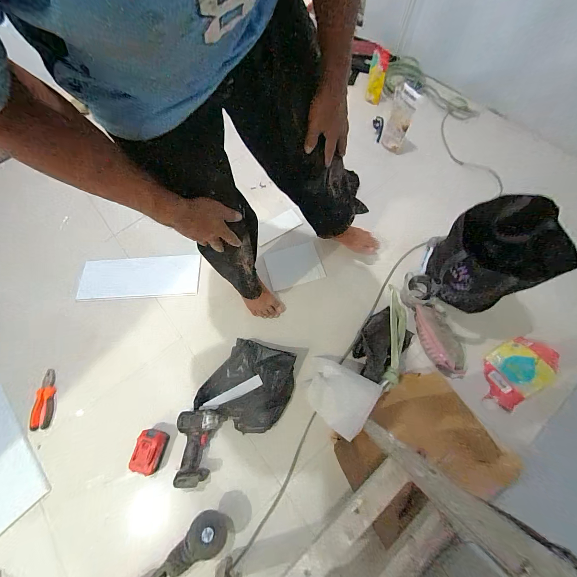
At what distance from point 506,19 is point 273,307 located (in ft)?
4.99

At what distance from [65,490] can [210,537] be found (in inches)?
20.13

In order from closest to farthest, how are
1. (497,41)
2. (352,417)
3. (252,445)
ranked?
(352,417) → (252,445) → (497,41)

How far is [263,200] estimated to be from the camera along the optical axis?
1262 mm

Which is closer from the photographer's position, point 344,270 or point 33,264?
point 344,270

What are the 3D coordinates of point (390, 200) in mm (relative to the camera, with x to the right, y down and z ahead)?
(516, -446, 1384)

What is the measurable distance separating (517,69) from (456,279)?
112.4cm

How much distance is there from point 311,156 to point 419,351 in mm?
726

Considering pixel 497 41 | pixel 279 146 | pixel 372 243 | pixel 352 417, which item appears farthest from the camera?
pixel 497 41

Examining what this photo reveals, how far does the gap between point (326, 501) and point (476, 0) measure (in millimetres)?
2015

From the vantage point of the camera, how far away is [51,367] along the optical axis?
0.99 m

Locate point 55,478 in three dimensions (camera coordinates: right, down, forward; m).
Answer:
(-0.731, 0.594, 0.855)

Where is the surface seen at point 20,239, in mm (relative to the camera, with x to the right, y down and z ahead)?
(-1247, -226, 1270)

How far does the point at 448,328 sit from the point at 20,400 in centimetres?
146.8

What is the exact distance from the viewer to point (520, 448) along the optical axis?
785 mm

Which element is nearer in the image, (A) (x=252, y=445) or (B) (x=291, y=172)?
(B) (x=291, y=172)

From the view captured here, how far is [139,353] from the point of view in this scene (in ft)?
3.37

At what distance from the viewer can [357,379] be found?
829 mm

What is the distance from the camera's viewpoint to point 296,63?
471 millimetres

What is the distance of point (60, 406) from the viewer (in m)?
0.93

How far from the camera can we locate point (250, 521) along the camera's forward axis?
2.564ft

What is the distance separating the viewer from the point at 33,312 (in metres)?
1.12

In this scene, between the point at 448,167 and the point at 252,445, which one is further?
the point at 448,167
